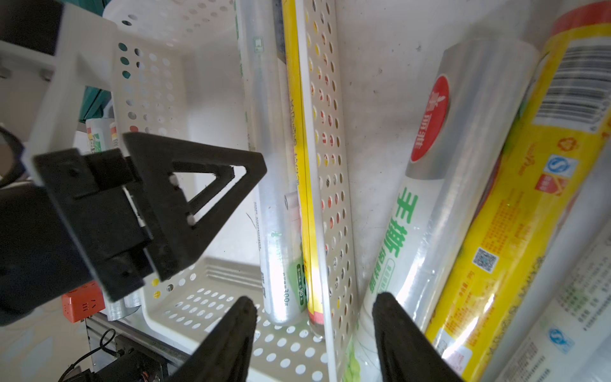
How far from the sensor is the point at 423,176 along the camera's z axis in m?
0.141

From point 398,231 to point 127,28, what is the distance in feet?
1.072

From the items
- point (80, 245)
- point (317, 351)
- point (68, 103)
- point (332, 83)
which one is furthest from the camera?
point (317, 351)

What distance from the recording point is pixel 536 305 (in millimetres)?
152

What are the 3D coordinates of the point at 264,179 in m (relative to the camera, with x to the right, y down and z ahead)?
(-0.040, -0.008, 0.201)

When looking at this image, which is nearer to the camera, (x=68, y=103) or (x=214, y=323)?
(x=68, y=103)

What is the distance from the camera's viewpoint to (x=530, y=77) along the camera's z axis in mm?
123

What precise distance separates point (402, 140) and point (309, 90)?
0.295 feet

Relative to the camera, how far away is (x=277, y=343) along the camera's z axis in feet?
0.700

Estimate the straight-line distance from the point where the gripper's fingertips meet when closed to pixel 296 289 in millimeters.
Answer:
121

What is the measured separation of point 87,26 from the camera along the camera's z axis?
122mm

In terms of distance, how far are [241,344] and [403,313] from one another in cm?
6.3

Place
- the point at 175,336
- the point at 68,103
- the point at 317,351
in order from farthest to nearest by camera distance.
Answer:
the point at 175,336
the point at 317,351
the point at 68,103

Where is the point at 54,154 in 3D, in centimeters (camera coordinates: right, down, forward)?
(-11.2, -1.4, 9.4)

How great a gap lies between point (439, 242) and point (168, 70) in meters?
0.345

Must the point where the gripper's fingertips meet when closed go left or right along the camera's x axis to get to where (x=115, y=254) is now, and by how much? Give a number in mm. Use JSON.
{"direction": "left", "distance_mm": 94}

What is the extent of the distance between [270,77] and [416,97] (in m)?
0.125

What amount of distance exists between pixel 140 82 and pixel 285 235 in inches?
9.86

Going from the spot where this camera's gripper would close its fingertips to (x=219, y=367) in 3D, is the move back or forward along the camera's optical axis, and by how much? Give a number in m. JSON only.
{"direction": "back", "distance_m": 0.026}

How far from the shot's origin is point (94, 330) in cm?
56.2

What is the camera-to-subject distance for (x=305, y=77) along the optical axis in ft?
0.461

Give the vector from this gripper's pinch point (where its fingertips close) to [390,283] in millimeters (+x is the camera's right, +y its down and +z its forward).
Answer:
(59, 13, 58)

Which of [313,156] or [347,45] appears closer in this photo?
[313,156]

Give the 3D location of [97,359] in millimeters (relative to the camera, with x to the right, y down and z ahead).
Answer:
(-535, 409, 545)

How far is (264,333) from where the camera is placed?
8.82 inches

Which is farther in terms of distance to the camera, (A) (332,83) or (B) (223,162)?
(A) (332,83)

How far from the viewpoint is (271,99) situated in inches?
7.68
